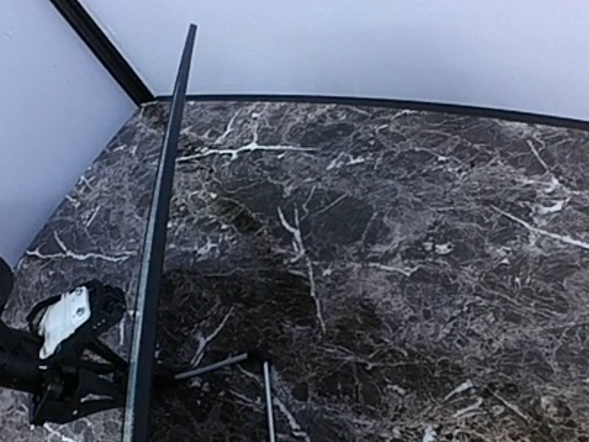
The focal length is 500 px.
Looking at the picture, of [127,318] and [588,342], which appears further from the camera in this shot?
[127,318]

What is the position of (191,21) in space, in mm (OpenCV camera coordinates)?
(-147, -294, 683)

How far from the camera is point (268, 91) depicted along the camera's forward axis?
725 mm

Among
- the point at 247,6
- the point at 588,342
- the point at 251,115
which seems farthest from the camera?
the point at 251,115

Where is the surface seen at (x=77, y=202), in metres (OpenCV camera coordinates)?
(-0.355, -0.035, 0.769)

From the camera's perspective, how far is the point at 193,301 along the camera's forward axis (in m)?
0.510

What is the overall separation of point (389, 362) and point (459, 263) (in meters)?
0.103

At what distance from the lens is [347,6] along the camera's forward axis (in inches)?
20.49

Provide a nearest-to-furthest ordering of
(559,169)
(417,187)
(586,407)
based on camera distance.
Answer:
(586,407), (559,169), (417,187)

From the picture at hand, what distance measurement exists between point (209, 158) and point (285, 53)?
17.4 cm

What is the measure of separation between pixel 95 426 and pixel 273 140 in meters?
0.398

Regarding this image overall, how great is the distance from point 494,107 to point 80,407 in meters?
0.522

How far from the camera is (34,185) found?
0.801 metres

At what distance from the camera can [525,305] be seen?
355mm

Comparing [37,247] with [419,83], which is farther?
[37,247]

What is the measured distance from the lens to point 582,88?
0.431m

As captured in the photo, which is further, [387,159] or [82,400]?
[387,159]

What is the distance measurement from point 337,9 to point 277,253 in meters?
0.281

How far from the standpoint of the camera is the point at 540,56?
0.432m

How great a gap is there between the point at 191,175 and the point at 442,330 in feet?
1.343

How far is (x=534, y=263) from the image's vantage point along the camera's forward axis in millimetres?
374

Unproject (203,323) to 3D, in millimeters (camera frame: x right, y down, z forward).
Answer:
(-91, 101, 484)

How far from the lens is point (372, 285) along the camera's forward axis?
0.429 meters
